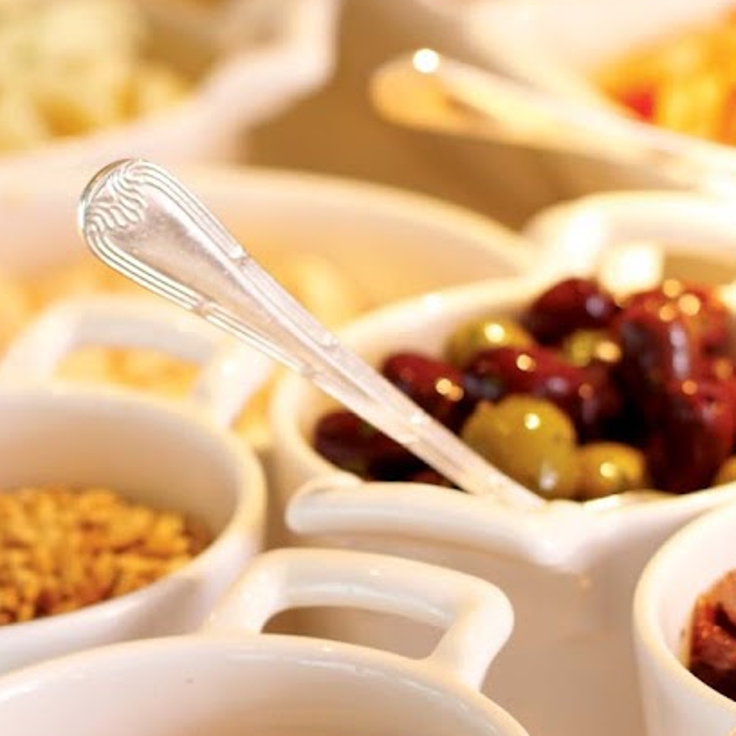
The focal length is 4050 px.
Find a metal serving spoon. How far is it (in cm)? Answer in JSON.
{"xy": [262, 311], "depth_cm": 67.2}
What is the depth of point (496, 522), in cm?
68.0
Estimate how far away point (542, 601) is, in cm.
69.4
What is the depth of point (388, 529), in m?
0.69
